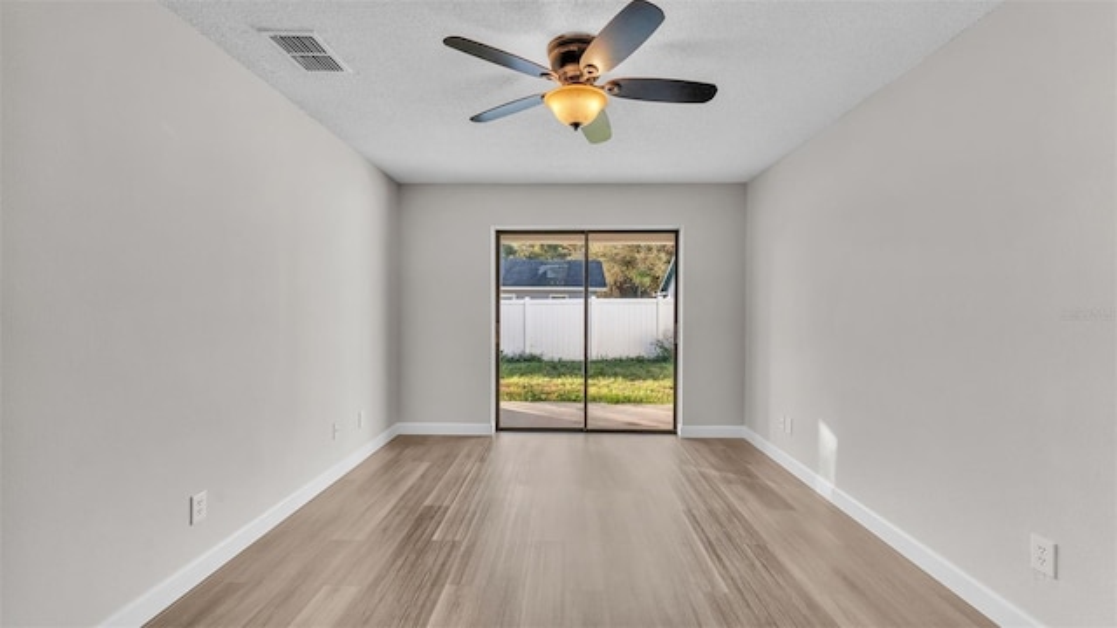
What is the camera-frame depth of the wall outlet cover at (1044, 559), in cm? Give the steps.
Edge pixels: (1044, 537), (1044, 575)
Actual size across the line of sight ≈ 13.5 cm
Size in pixels = 575 - 537 = 38 px
Focal length ≈ 510 px
Depth = focal length * actual size / size in pixels = 510 * 13.5 / 38 = 181.2 cm
